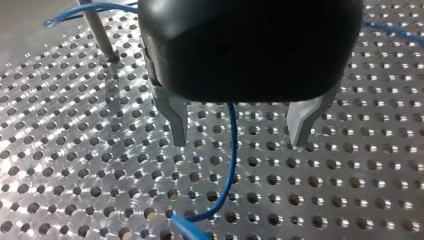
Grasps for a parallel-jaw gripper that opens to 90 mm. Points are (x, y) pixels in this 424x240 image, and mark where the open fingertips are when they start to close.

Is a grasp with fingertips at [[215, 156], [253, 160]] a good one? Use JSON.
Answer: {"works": true}

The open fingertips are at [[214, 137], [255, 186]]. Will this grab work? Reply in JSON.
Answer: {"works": false, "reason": "slips"}

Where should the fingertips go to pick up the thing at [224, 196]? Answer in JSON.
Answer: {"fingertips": [[216, 157], [252, 162]]}

